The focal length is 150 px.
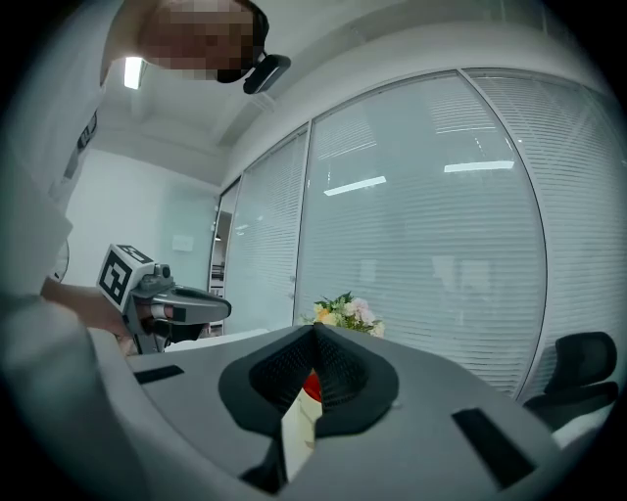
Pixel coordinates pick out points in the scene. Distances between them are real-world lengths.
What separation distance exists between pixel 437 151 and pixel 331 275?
0.70 metres

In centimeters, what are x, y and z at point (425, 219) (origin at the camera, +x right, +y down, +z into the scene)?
(39.9, -10.7, 45.4)

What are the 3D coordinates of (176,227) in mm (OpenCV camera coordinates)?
(-1899, -304, 1605)

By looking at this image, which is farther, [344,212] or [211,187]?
[211,187]

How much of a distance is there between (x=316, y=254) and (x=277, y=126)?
1.46 meters

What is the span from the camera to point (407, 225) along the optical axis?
1.623 ft

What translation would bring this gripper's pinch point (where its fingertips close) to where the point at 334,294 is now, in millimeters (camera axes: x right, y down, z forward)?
(97, 146, 536)

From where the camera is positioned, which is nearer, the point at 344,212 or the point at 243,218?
the point at 344,212

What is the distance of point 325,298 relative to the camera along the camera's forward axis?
0.66 meters

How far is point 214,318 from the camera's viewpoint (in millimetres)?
160

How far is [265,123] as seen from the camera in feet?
4.92

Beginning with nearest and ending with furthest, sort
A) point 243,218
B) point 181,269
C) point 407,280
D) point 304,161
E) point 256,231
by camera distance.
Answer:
point 407,280 < point 304,161 < point 256,231 < point 243,218 < point 181,269

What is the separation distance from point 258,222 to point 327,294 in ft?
2.69

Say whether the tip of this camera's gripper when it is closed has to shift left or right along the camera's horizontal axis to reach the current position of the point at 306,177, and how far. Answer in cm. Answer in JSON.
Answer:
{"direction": "left", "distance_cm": 4.3}

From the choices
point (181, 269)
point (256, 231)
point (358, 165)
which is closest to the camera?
point (358, 165)

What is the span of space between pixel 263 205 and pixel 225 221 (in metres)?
1.41

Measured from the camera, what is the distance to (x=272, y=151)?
4.087ft

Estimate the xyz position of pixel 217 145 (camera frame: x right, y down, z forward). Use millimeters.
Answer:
(-1715, -1859, 2043)

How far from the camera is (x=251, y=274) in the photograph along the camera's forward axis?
1092 millimetres

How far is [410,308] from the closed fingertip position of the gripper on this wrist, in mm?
507

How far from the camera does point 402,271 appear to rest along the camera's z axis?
1.598 feet

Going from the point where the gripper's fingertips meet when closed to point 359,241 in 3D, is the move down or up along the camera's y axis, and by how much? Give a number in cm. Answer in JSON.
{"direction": "up", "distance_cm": 8.8}

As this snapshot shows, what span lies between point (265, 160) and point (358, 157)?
1.03 metres

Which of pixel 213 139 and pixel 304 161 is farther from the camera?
pixel 213 139

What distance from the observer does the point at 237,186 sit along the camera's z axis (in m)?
1.81

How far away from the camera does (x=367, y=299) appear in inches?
21.54

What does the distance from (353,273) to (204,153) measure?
293.2 centimetres
